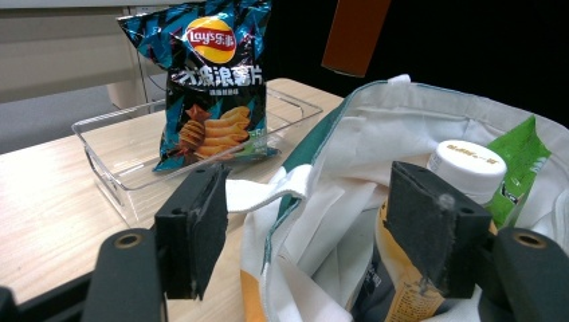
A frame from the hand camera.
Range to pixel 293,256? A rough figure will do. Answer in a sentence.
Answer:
Pixel 293,256 sits 27 cm from the camera.
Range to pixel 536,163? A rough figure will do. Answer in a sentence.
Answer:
Pixel 536,163 sits 20 cm from the camera.
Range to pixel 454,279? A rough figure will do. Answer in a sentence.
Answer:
Pixel 454,279 sits 7 cm from the camera.
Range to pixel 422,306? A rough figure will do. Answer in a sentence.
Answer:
Pixel 422,306 sits 16 cm from the camera.
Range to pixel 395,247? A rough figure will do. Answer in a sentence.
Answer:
Pixel 395,247 sits 15 cm from the camera.
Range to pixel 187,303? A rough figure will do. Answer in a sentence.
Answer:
Pixel 187,303 sits 24 cm from the camera.
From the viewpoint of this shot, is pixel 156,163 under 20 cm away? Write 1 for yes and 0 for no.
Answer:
0
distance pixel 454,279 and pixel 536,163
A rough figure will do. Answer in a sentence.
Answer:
As the crow flies, pixel 454,279 to pixel 536,163 is 18 cm.
